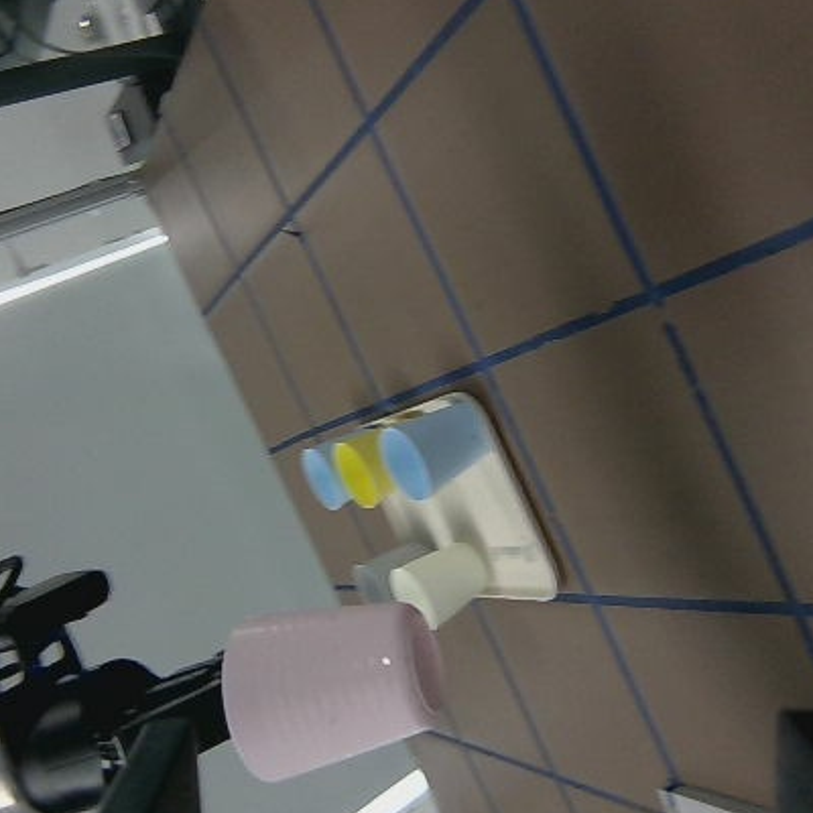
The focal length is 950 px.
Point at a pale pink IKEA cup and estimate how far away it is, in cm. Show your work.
Location: (322, 685)
Edges: (226, 713), (436, 643)
Span in the image = √((436 - 226)² + (713 - 643)²) = 221 px
Physical span ≈ 9.8 cm
Depth = focal length · physical span / span in the image = 950 · 9.8 / 221 = 42.1 cm
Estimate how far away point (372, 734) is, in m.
0.41
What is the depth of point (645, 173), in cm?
59.7
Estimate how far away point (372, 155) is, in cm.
85.7
